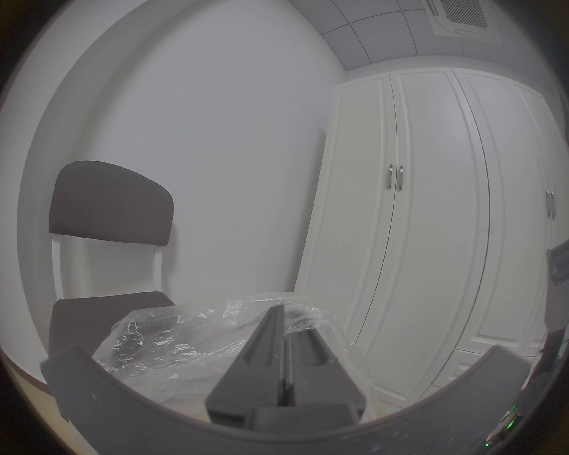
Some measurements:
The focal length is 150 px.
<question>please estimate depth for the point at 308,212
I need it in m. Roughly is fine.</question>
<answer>1.13</answer>
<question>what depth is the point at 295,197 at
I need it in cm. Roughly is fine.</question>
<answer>101</answer>
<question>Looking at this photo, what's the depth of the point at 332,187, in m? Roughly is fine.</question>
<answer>0.75</answer>
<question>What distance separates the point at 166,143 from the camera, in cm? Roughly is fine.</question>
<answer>45</answer>
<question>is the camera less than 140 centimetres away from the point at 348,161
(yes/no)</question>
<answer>Yes.</answer>
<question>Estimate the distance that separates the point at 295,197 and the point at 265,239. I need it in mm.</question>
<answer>351</answer>
